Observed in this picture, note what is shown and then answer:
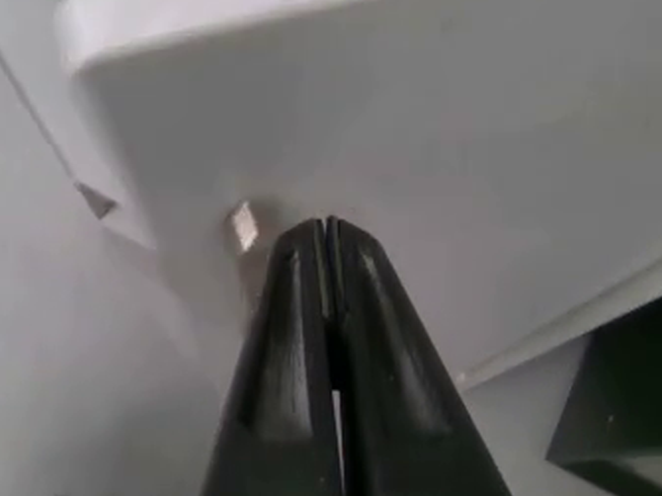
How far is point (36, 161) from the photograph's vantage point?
100.2 cm

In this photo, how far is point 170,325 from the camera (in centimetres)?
95.8

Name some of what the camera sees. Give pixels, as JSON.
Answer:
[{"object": "door", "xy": [500, 82]}]

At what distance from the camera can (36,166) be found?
3.276 feet

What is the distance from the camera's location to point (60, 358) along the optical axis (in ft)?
3.062
